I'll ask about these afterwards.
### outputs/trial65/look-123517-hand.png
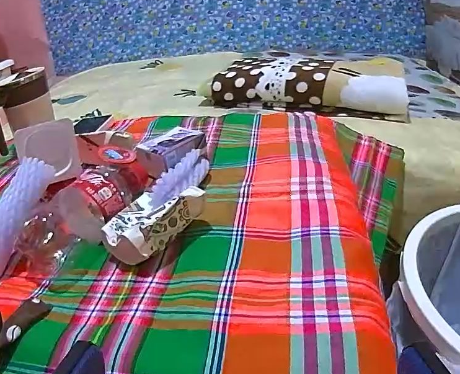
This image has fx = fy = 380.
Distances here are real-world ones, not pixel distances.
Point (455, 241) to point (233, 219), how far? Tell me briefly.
The Euclidean distance from point (455, 241) to point (233, 219) measures 239 millimeters.
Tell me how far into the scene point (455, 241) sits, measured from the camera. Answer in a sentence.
From the viewpoint of this photo, point (455, 241) is 353 millimeters away.
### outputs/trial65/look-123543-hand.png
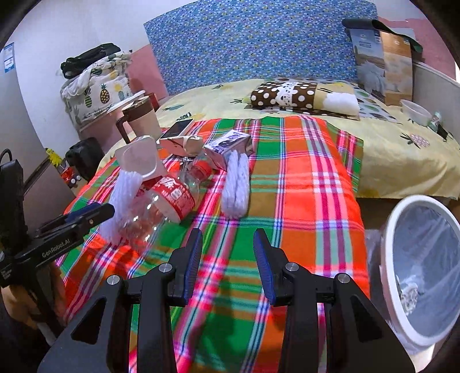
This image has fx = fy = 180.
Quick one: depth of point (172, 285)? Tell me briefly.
Judging by eye, point (172, 285) is 70 millimeters from the camera.
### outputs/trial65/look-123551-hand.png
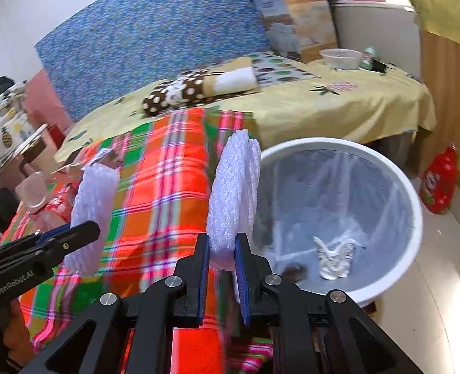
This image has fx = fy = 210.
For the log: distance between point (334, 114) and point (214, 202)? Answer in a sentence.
A straight line from point (334, 114) to point (214, 202) would be 587 millimeters long.
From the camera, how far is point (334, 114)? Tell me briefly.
Point (334, 114) is at a depth of 569 millimeters.
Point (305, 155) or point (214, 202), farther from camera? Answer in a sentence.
Depth comparison of point (305, 155) and point (214, 202): the farther is point (305, 155).
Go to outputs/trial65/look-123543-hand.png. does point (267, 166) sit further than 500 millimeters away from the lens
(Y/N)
N.
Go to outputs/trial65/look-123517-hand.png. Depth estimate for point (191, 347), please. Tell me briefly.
Point (191, 347) has a depth from the camera of 225 millimeters.
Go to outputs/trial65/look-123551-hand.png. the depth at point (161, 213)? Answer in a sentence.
The estimated depth of point (161, 213) from the camera is 260 millimeters.
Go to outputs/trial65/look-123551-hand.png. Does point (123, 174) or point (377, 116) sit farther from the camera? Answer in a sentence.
Of the pair point (123, 174) and point (377, 116), the one farther out is point (377, 116).
